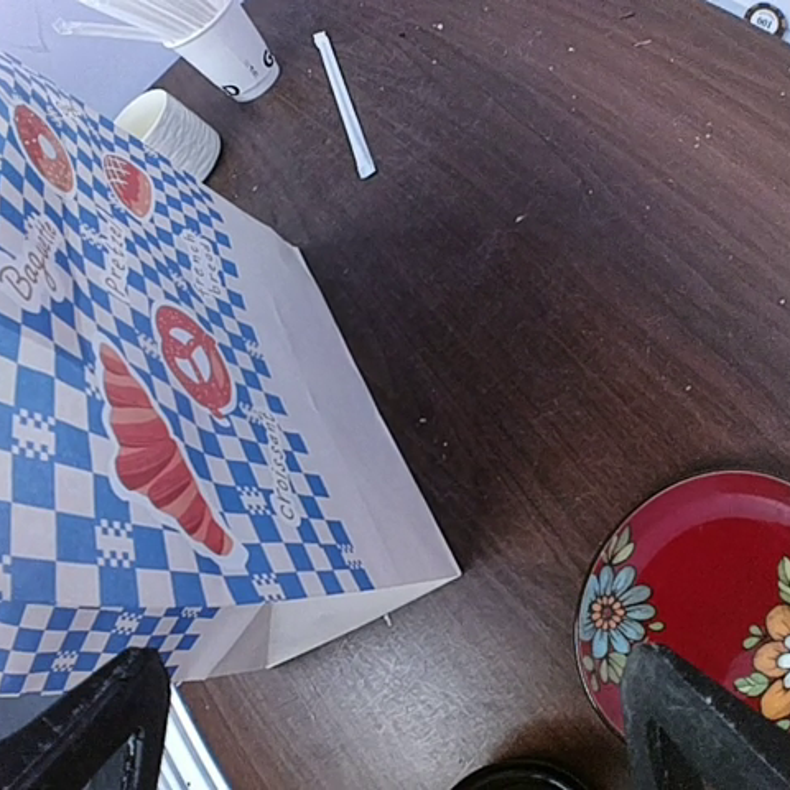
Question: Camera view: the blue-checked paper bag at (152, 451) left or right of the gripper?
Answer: left

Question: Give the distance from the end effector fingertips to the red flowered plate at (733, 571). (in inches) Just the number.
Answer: 9.3

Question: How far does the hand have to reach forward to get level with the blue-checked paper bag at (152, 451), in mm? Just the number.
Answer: 73

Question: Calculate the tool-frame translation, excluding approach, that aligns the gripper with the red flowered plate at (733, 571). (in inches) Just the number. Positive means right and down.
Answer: (7.0, 3.8)

